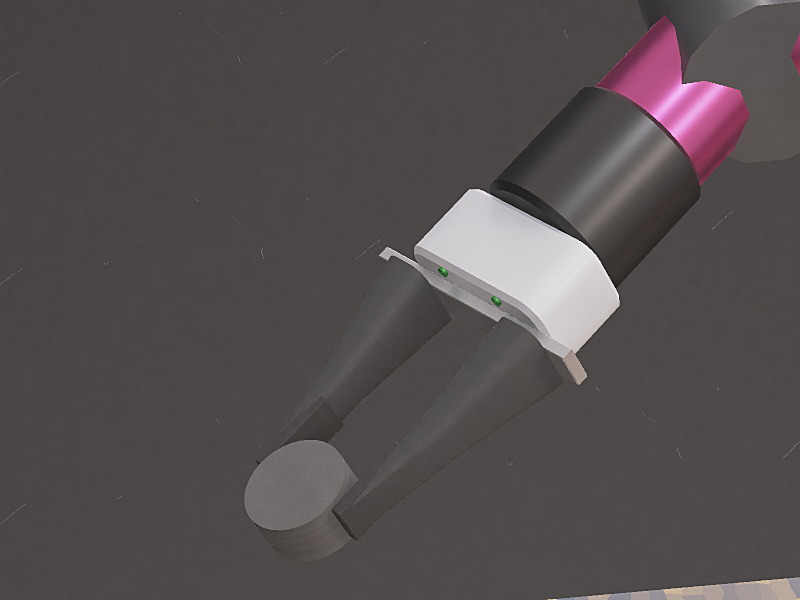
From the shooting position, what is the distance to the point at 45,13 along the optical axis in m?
3.567

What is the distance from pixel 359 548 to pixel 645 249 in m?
1.529

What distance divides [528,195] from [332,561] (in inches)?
60.54

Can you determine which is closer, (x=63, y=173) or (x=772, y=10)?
(x=772, y=10)

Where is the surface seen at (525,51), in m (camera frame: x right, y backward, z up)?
(0.137, -3.482, 0.270)

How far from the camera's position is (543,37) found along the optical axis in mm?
3503

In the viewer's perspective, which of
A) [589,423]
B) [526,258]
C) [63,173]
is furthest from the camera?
[63,173]

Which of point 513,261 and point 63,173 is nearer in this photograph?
point 513,261

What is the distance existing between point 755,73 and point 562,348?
150 millimetres

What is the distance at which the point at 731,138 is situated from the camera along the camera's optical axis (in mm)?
1355

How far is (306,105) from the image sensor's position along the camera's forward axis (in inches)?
134.19

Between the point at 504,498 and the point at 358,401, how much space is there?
61.36 inches

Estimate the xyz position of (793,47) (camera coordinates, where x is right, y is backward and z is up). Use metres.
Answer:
(0.165, -1.338, 0.106)

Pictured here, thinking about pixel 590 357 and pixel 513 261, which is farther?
pixel 590 357

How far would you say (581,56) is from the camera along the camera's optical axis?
3.472 meters

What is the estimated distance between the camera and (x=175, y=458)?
9.679 feet

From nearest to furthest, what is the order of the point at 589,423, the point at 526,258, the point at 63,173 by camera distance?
the point at 526,258 < the point at 589,423 < the point at 63,173

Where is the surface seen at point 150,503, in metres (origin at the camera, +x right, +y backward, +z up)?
(-0.226, -2.901, -0.185)

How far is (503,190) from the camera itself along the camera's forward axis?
1.337 m

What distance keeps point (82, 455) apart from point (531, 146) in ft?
5.452

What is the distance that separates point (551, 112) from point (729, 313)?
0.388m

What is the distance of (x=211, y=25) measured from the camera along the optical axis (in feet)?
11.610

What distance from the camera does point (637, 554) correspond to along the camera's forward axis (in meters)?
2.831
